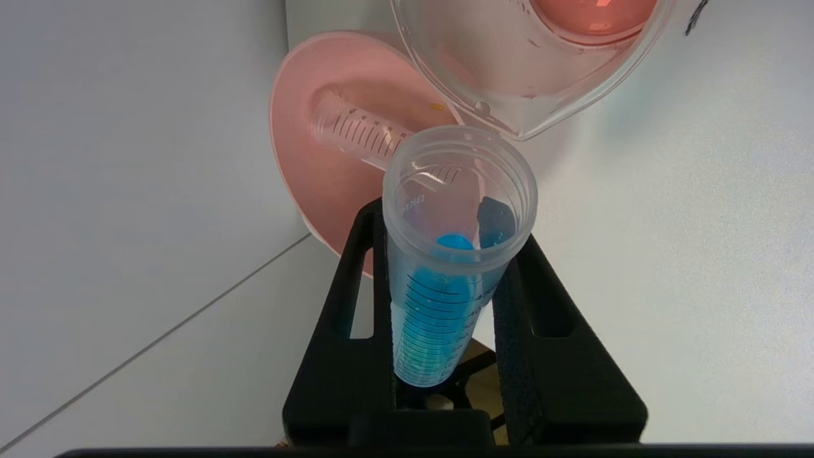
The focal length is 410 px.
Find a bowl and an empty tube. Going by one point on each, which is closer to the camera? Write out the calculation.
Bowl: pixel (305, 159), depth: about 27.8 cm
Empty tube: pixel (357, 130), depth: about 24.9 cm
Comparison: 24.9 < 27.8
Closer: empty tube
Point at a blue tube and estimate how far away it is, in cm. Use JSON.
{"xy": [446, 285], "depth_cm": 9.6}
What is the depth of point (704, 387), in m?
0.259
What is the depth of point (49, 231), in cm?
23.8
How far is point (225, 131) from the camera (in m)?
0.307
